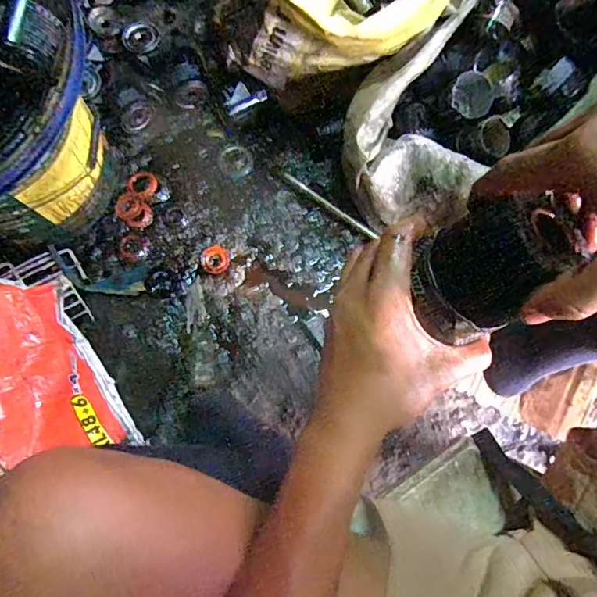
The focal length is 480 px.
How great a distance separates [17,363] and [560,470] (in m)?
0.59

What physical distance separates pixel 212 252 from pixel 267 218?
0.11 m

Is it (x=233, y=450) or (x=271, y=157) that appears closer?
(x=233, y=450)

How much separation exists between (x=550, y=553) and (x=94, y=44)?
0.95 m

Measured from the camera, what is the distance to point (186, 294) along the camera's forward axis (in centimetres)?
80.9

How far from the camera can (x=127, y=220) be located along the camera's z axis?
2.718ft

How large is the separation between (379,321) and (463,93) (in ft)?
2.07

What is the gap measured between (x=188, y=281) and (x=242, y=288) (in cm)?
9.3

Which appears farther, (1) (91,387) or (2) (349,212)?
(2) (349,212)

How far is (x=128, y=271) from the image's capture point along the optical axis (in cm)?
80.8

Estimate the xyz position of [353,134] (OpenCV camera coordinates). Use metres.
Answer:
(0.083, -0.248, 0.718)

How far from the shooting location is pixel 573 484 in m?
0.44

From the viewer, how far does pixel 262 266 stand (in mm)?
827

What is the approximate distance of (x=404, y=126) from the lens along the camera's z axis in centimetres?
82.5

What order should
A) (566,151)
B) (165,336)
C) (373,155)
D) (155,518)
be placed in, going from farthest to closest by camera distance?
(165,336) → (373,155) → (155,518) → (566,151)

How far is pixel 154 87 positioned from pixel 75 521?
2.501 feet

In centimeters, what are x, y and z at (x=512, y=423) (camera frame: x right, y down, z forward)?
(35.1, 20.5, 78.3)

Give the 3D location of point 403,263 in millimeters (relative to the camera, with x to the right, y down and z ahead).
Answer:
(64, -21, 293)

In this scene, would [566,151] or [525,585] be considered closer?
[566,151]

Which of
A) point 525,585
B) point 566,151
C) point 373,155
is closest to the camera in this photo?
point 566,151

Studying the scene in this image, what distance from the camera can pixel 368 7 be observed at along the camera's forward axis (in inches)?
28.27

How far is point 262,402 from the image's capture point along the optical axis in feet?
2.53

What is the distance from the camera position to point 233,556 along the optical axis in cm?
31.2
